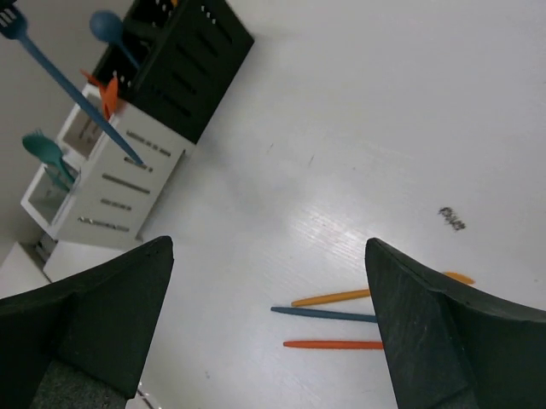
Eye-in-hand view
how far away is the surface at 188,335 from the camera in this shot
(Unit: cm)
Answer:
From the lens, the surface at 188,335 is about 43.4 centimetres away.
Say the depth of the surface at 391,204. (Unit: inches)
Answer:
Looking through the camera, the surface at 391,204 is about 14.6 inches away.
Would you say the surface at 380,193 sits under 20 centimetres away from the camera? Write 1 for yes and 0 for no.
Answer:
0
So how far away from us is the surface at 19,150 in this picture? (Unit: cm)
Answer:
The surface at 19,150 has a depth from the camera of 57.9 centimetres.
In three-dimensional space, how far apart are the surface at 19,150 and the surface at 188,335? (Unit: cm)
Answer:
Going straight from the surface at 19,150 to the surface at 188,335 covers 45.2 centimetres.
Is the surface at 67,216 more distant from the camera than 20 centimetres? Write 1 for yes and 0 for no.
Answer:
1
